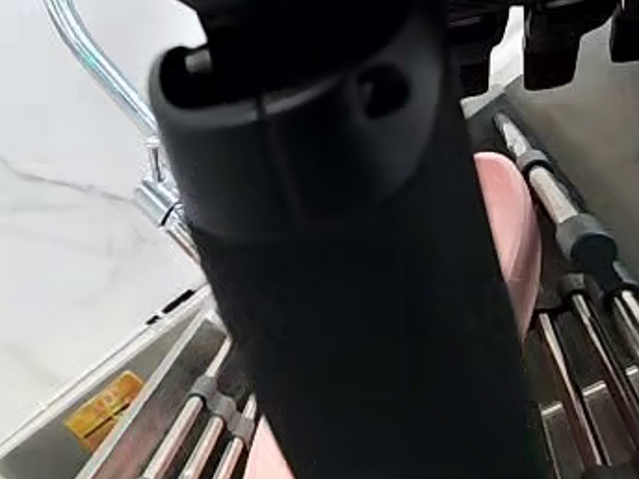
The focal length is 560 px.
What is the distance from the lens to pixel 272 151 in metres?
0.046

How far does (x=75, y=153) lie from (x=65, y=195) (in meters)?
0.040

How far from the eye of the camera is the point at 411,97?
4.7 cm

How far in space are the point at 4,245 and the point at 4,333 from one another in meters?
0.090

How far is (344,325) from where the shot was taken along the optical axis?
5.2 centimetres

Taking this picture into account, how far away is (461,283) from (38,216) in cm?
51.3

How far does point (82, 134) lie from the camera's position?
473 mm

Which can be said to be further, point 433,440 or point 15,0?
point 15,0

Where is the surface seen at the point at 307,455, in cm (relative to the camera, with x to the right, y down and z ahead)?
(-0.1, 2.3, 5.8)

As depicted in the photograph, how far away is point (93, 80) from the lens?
0.461 metres

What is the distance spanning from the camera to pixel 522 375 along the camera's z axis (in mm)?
61

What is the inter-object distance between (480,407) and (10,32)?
1.651ft

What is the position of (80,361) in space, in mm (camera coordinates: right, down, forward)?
(-234, 120, 538)

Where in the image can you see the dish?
(511,234)

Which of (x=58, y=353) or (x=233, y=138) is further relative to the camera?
(x=58, y=353)

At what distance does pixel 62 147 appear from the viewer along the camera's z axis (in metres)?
0.475

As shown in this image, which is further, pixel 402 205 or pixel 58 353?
pixel 58 353

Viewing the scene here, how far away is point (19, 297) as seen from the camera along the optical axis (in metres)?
0.512
